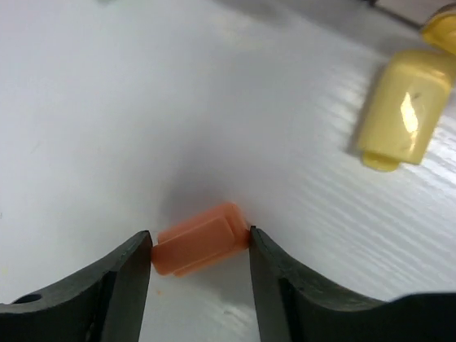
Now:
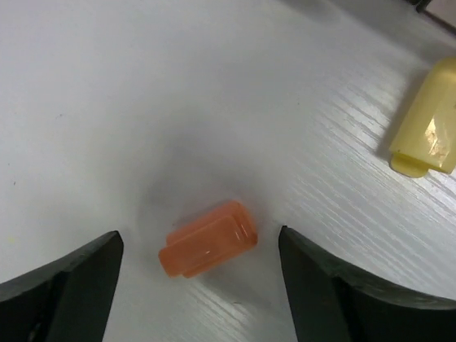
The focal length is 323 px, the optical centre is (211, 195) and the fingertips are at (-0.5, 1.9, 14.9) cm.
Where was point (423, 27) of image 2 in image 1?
[377, 22]
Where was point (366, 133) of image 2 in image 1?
[334, 132]
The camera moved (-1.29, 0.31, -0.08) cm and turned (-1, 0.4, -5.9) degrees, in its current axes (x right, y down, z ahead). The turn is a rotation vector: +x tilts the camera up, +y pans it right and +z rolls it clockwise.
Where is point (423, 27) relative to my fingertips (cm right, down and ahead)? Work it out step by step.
Match in image 1: (377, 22)
Lens distortion: small
Without the rotation = (377, 22) rotated by (1, -0.4, 5.9) degrees = (393, 33)
Disparity in x = 393 - 423 = -30 px
Pixels from centre = 393 - 211 = 182 px
Depth = (focal length · move right - pixels from centre · move ahead) / disparity = (323 · (-1.29) - 182 · (-0.08)) / (-30) = (-416.67 - (-14.56)) / (-30) = -402.11 / (-30) = 13.4 cm
Right of the camera ≈ 8.9 cm
Down from the camera ≈ -7.1 cm
Offset = (right, down, depth) - fingertips = (8.9, -7.1, 13.4) - (-0.5, 1.9, 14.9) = (9.4, -9.0, -1.5) cm
Between the fingers? no
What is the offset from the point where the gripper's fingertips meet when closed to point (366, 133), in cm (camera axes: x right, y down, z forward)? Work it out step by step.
Match in image 1: (334, 132)
Lens distortion: small
Without the rotation = (334, 132) rotated by (1, -0.4, 5.9) degrees = (338, 139)
Disparity in x = 338 - 366 = -28 px
Pixels from centre = 338 - 211 = 127 px
Depth = (focal length · move right - pixels from centre · move ahead) / disparity = (323 · (-1.29) - 127 · (-0.08)) / (-28) = (-416.67 - (-10.16)) / (-28) = -406.51 / (-28) = 14.5 cm
Right of the camera = (x - centre x) · depth / focal length = (366 - 211) · 14.5 / 323 = 7.0 cm
Down from the camera = (y - centre y) · depth / focal length = (133 - 195) · 14.5 / 323 = -2.8 cm
Offset = (right, down, depth) - fingertips = (7.0, -2.8, 14.5) - (-0.5, 1.9, 14.9) = (7.5, -4.7, -0.4) cm
Between the fingers? no
